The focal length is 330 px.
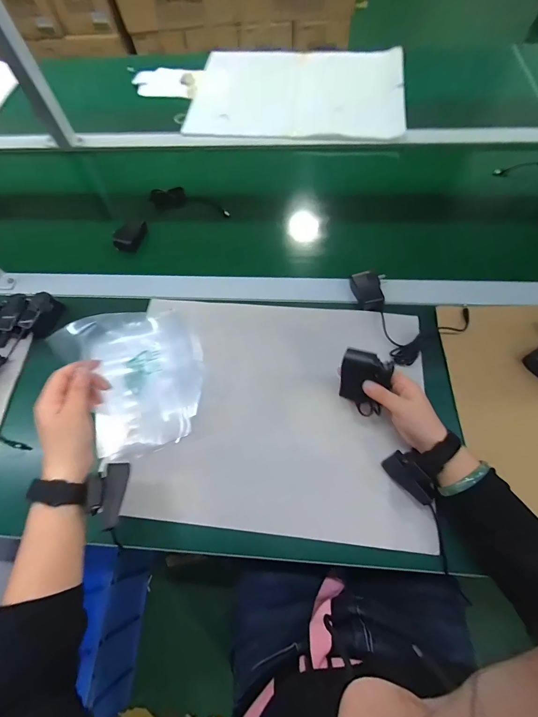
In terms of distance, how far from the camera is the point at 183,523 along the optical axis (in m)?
0.454

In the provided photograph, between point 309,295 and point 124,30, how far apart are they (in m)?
2.174

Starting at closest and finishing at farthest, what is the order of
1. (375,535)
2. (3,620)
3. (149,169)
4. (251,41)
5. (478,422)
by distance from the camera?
(3,620), (375,535), (478,422), (149,169), (251,41)

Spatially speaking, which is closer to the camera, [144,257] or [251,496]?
[251,496]

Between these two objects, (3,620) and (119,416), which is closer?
(3,620)

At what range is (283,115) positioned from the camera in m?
0.954

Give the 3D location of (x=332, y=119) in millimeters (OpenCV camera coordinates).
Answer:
(171, -638, 878)

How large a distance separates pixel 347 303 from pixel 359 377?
0.632 feet

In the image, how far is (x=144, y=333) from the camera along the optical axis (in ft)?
1.870

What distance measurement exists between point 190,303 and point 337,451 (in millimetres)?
350

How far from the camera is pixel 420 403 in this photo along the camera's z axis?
0.423 m

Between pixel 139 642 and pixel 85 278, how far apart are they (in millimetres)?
1033

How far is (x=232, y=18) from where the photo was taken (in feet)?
5.837

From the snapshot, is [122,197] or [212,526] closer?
[212,526]

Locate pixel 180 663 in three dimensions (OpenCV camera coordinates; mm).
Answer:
(-254, 875, 942)

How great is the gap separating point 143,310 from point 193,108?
776mm

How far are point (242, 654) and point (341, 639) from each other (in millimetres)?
174

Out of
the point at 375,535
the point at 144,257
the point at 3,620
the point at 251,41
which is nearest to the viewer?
the point at 3,620

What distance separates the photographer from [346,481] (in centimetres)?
44.7

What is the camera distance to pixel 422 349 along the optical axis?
53.8 centimetres

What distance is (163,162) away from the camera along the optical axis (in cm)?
110.9

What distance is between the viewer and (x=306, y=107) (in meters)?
0.920

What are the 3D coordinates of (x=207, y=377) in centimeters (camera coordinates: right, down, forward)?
(-9.8, 3.1, 52.2)
